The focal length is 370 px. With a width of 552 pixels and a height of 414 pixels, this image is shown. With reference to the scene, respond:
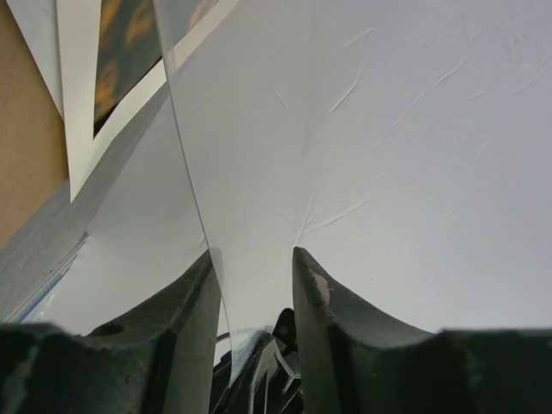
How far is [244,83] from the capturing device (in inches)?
16.91

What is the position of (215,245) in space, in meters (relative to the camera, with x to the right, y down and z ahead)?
(-0.085, 0.053, 0.512)

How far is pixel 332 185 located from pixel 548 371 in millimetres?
460

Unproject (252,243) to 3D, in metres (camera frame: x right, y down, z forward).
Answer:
(-0.034, 0.051, 0.517)

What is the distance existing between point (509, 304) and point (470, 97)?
0.31 m

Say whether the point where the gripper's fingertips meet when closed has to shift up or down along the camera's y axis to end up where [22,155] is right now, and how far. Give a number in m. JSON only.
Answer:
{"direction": "up", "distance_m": 0.042}

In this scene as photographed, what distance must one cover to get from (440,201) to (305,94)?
0.23 metres

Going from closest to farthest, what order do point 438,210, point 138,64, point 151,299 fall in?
1. point 151,299
2. point 138,64
3. point 438,210

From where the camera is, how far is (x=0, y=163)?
143 mm

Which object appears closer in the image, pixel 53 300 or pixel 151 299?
pixel 151 299

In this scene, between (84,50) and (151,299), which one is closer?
(151,299)

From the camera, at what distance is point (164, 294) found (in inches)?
3.71

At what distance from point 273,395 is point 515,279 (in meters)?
0.43

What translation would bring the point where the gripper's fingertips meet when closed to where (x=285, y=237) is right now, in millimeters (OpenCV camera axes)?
(22, 23, 367)

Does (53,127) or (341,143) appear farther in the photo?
(341,143)

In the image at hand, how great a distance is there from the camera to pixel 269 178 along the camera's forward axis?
48.4 cm

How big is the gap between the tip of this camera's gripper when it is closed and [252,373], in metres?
0.10

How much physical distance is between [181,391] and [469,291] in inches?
22.12

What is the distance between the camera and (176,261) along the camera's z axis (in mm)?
535

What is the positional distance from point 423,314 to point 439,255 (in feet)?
0.33

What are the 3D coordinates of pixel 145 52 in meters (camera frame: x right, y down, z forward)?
(-0.078, -0.093, 0.219)

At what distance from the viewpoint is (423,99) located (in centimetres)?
44.4

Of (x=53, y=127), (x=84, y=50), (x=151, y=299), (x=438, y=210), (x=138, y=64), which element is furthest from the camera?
(x=438, y=210)

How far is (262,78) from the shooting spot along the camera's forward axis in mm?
430

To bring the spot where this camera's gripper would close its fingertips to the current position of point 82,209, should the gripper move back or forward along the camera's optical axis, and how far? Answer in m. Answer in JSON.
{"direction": "forward", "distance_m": 0.212}

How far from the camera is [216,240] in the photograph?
1.673 feet

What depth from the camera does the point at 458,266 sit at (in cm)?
53.1
